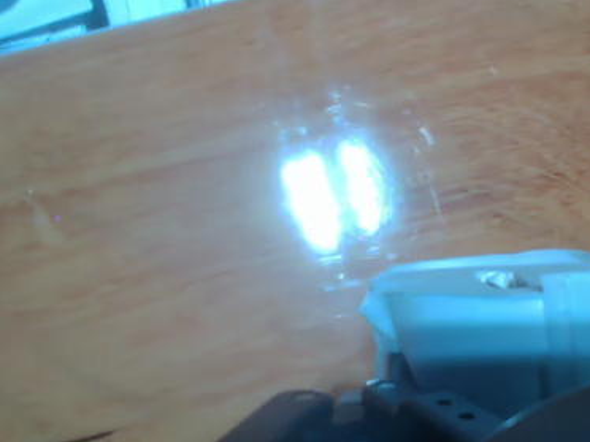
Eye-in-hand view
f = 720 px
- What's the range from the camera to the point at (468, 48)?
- approx. 30.4 centimeters
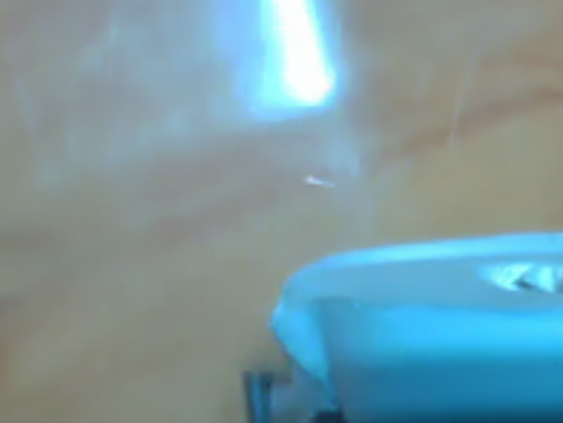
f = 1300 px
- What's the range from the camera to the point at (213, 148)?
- approx. 29.5 centimeters
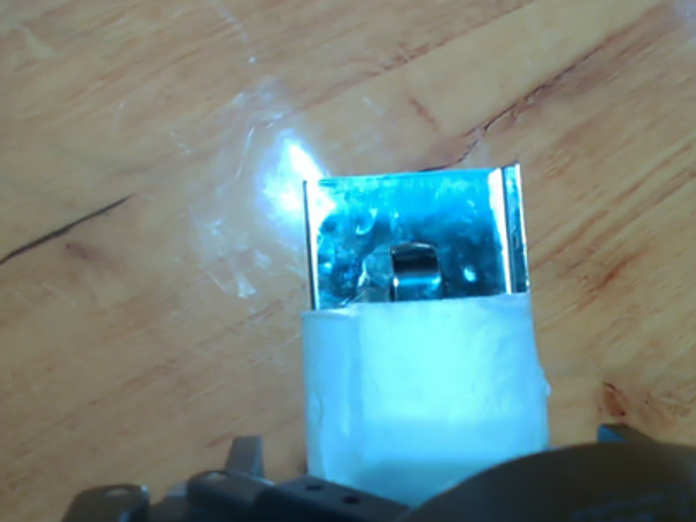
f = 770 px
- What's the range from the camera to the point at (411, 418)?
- approx. 25.9 centimeters
